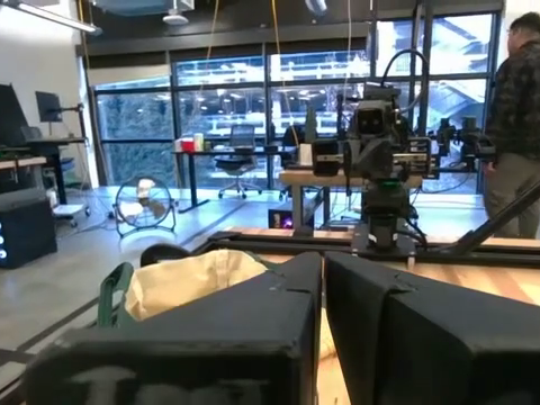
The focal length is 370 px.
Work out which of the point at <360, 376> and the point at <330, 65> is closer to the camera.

point at <360, 376>

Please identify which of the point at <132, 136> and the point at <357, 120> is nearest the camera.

point at <357, 120>

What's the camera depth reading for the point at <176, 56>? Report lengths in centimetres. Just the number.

502

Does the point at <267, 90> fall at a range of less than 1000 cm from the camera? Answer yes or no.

yes

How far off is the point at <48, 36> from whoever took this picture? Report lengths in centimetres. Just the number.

492

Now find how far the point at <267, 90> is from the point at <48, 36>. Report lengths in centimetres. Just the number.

298

